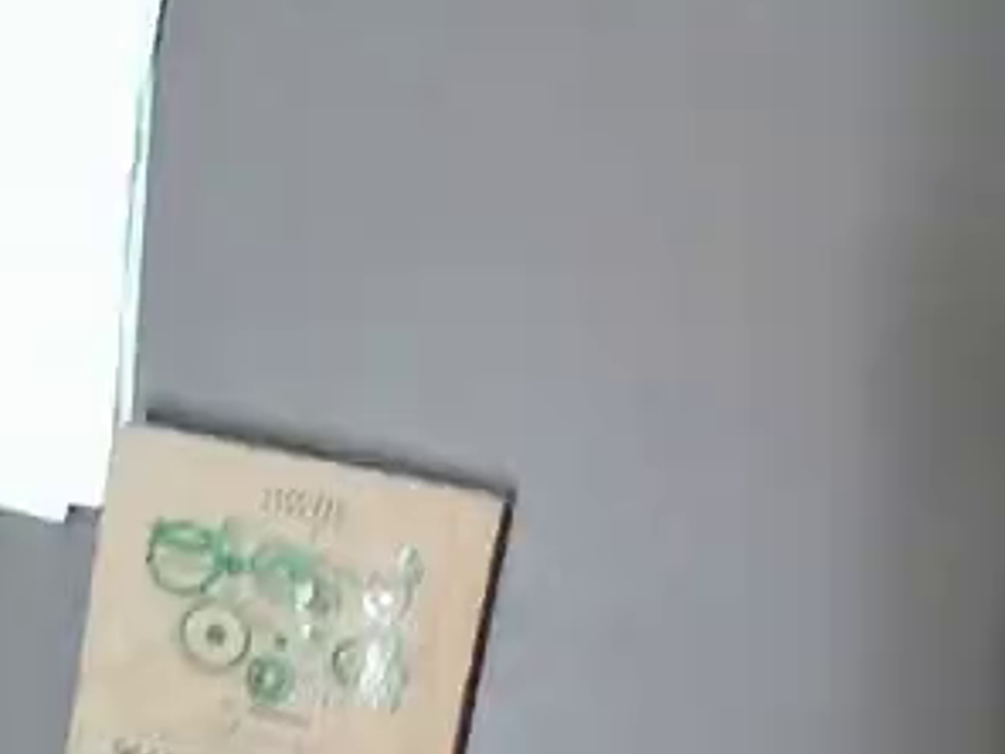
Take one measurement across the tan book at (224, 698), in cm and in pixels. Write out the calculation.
True span ≈ 17.1 cm
Opposite edges: (80, 671), (457, 743)
Span in the image = √((457 − 80)² + (743 − 671)²) = 384 px
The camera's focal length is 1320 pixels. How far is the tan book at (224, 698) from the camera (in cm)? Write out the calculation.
Depth = focal length × true span / span in the image = 1320 × 17.1 / 384 = 58.8 cm
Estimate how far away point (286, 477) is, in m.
0.57
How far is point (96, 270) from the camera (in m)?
0.57
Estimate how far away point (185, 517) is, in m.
0.57
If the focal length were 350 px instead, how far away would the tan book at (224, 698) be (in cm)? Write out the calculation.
Depth = focal length × true span / span in the image = 350 × 17.1 / 384 = 15.6 cm
